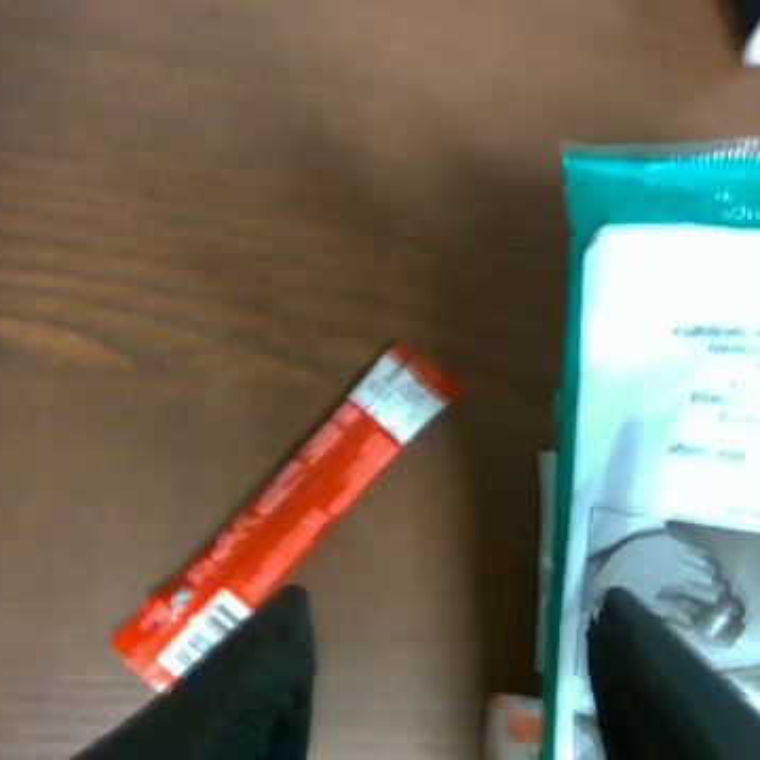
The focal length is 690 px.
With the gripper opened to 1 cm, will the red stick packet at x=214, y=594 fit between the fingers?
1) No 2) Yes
1) No
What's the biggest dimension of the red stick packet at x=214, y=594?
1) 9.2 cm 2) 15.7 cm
2) 15.7 cm
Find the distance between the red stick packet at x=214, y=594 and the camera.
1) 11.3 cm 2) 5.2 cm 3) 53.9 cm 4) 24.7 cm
4) 24.7 cm
